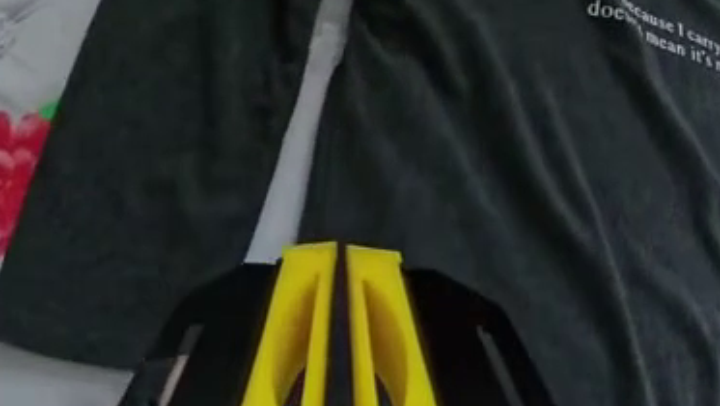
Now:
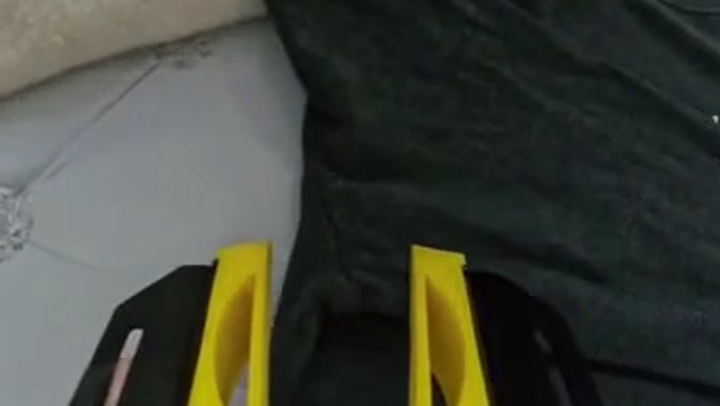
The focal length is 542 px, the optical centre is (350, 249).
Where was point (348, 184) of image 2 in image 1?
out of view
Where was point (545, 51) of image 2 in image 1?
out of view
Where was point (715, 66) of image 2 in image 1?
out of view
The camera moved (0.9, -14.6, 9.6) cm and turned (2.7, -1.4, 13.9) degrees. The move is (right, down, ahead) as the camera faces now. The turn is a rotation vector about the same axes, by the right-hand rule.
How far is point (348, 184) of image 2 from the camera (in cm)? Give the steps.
Same point in image 1: out of view, so can't triangulate
Depth by eye ≈ 23.5 cm
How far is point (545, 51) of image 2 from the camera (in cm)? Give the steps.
Same point in image 1: out of view, so can't triangulate
Depth by eye ≈ 26.5 cm
